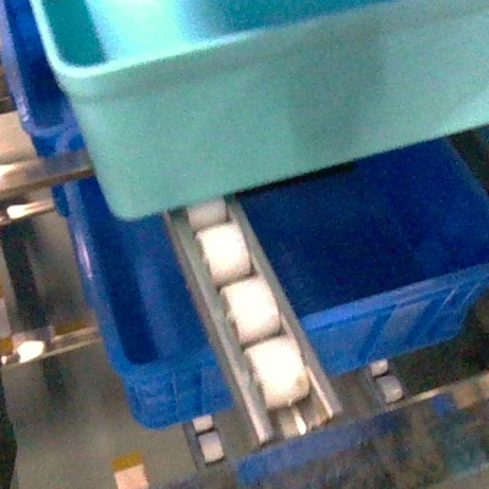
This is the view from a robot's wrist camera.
What tool-frame translation puts the tip on the turquoise bin located at (221,65)?
[A] left: 0 cm, up: 3 cm, forward: 17 cm [B] left: 0 cm, down: 3 cm, forward: 17 cm
Answer: A
